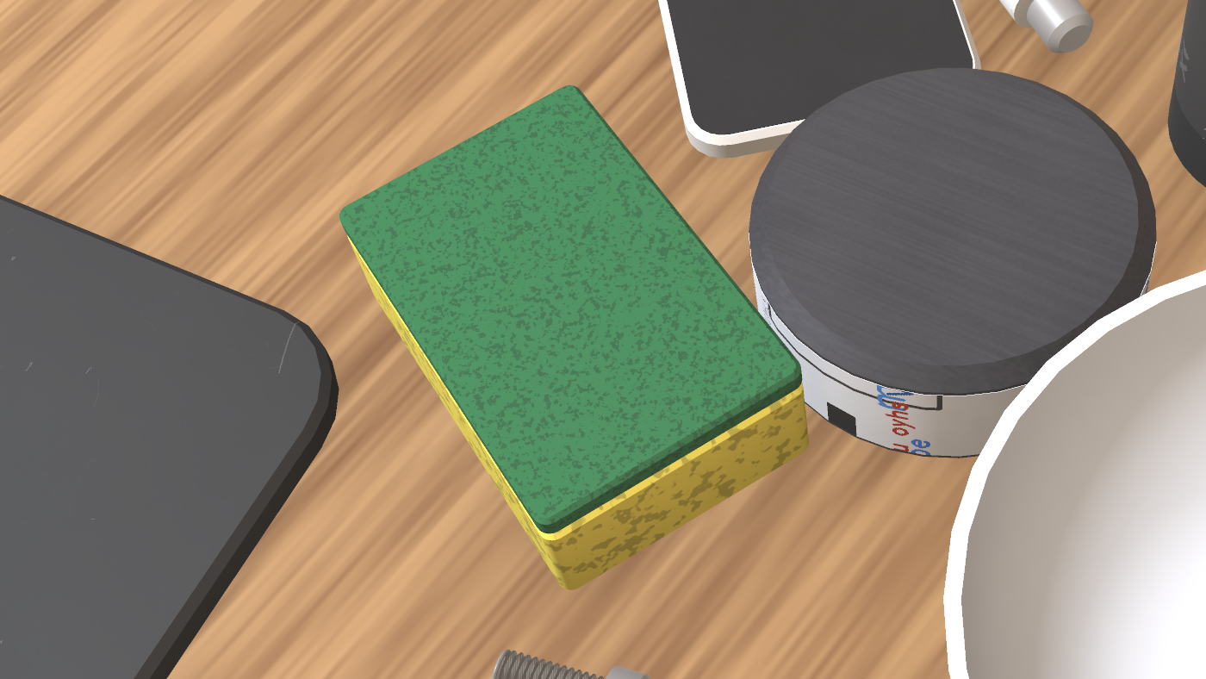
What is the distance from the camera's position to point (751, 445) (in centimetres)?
37.8

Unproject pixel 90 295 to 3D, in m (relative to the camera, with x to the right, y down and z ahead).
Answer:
(-0.123, -0.010, 0.435)

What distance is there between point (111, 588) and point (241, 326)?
0.069 metres

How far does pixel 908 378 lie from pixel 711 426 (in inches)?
1.60

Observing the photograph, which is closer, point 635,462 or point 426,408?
point 635,462

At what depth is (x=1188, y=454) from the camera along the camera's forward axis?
361mm

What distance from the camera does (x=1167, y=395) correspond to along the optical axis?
0.356 metres

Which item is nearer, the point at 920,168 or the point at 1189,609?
the point at 1189,609

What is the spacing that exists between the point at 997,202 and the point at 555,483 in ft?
0.363

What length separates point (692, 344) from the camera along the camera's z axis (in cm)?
37.4

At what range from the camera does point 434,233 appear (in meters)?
0.400

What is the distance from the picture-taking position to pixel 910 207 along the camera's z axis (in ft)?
1.256

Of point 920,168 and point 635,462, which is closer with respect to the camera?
point 635,462

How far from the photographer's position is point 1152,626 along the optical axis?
0.357m

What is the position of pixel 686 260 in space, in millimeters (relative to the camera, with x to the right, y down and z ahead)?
(18, -17, 386)

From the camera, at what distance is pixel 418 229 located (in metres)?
0.401

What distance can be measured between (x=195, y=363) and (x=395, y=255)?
0.059 meters

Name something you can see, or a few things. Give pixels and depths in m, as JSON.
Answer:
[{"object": "can", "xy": [943, 249], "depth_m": 0.376}]
